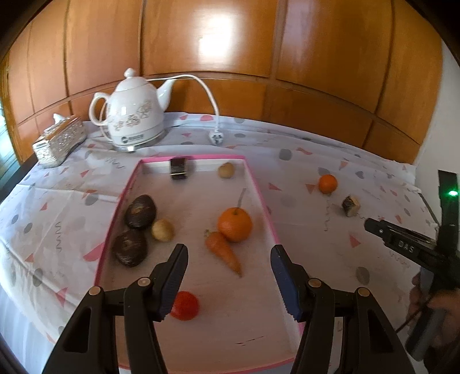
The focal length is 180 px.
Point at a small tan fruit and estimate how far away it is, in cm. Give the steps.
Location: (226, 170)
Opposite edges: (217, 170), (235, 170)
Span in pixels = 235 − 217 = 18 px
Physical span ≈ 2.9 cm
Distance from the camera = focal length × physical span / span in pixels = 180 × 2.9 / 18 = 29.0 cm
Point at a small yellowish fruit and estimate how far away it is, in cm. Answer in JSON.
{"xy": [162, 229], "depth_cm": 18.7}
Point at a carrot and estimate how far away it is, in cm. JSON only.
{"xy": [223, 252], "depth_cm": 18.2}
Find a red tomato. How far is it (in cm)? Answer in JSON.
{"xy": [185, 305], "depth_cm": 12.7}
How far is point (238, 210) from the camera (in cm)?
19.8
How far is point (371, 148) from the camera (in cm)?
47.8
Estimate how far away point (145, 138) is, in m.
0.363
